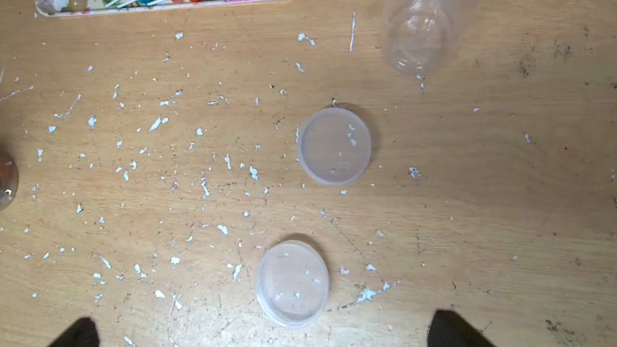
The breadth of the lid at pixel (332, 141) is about 5 cm.
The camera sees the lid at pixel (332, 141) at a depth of 26 cm.
